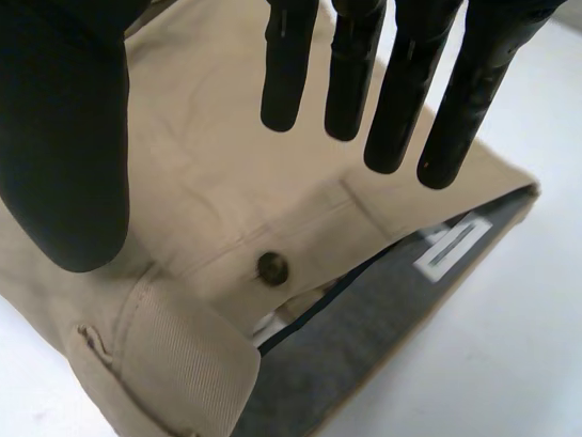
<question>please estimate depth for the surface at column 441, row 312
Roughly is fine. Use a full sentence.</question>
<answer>In camera coordinates, the surface at column 441, row 312 has a depth of 24 cm.</answer>
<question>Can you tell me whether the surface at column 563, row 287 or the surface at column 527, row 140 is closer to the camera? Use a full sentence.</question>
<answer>From the camera's viewpoint, the closer of the surface at column 563, row 287 and the surface at column 527, row 140 is the surface at column 563, row 287.</answer>
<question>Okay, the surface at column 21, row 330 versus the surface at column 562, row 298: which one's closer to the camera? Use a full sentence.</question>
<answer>Checking the surface at column 21, row 330 against the surface at column 562, row 298, the one with less depth is the surface at column 21, row 330.</answer>
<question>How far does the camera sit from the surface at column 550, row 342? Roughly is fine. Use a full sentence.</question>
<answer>The surface at column 550, row 342 appears at a camera distance of 24 cm.</answer>
